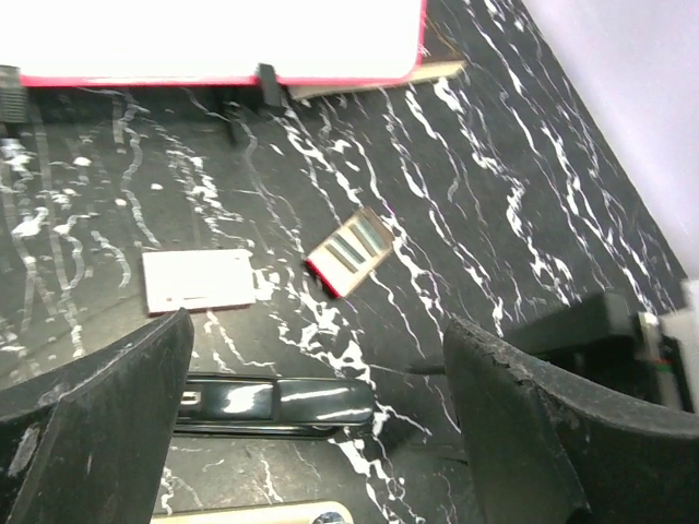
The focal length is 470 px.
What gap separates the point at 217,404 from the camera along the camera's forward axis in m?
0.253

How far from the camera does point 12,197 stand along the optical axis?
0.273 m

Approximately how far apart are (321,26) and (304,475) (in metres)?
0.316

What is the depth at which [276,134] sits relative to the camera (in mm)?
383

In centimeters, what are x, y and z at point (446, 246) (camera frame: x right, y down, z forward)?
(8.7, -1.4, 43.7)

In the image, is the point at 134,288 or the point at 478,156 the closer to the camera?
the point at 134,288

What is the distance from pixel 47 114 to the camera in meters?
0.298

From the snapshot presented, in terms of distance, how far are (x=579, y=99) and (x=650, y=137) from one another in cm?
10.8

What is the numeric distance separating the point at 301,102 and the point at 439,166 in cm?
14.8

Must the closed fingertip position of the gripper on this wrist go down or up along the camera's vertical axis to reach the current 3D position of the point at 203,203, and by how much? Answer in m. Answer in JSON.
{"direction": "up", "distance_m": 0.061}

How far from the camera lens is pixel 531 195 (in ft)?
1.709

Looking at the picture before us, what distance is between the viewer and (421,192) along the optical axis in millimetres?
442

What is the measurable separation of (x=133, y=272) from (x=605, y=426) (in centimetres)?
28.8

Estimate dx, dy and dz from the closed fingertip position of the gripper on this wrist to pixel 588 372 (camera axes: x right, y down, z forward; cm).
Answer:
(12.9, 3.6, 9.0)

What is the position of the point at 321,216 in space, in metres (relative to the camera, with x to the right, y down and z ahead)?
(-0.023, -0.036, 0.380)

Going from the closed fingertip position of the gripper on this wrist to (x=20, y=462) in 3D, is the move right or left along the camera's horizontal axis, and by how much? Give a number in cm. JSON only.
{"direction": "left", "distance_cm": 3.5}

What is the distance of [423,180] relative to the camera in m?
0.448

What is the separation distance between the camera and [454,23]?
0.551m

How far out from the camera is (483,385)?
113mm

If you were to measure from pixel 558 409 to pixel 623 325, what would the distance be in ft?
0.528

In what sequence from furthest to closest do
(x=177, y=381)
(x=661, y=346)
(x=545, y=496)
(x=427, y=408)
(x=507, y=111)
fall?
(x=507, y=111) → (x=427, y=408) → (x=661, y=346) → (x=177, y=381) → (x=545, y=496)

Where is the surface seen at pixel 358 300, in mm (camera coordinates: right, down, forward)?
(7, 30, 372)

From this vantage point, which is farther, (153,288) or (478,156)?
(478,156)

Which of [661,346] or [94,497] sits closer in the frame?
[94,497]

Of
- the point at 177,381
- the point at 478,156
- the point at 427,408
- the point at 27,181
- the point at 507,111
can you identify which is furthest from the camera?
the point at 507,111

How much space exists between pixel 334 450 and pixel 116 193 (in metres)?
0.229

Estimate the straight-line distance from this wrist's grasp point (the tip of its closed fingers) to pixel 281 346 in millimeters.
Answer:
189
